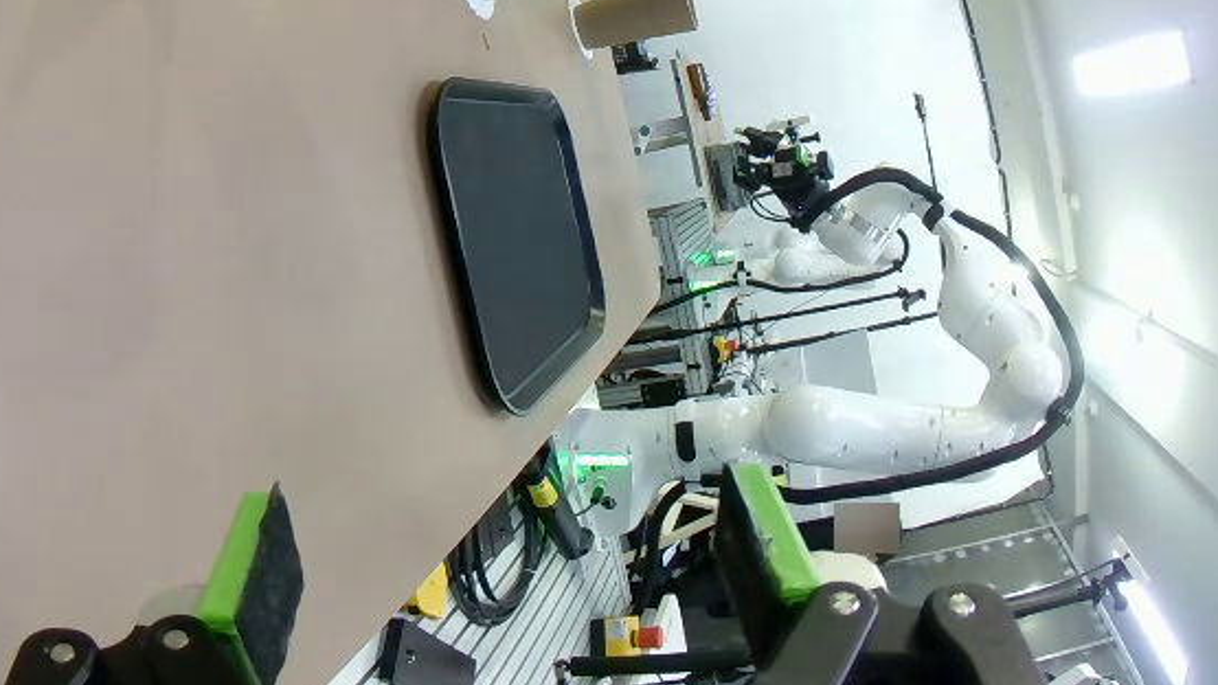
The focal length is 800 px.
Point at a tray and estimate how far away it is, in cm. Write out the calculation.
Pixel: (519, 240)
Opposite edges: (484, 82), (551, 387)
Size in pixels = √((551 − 484)² + (387 − 82)²) = 312 px
Real size ≈ 26.9 cm
Depth = focal length × real size ÷ size in pixels = 800 × 26.9 ÷ 312 = 69.0 cm
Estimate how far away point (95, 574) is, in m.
0.235
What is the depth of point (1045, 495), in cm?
285.6
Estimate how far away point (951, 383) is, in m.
2.738
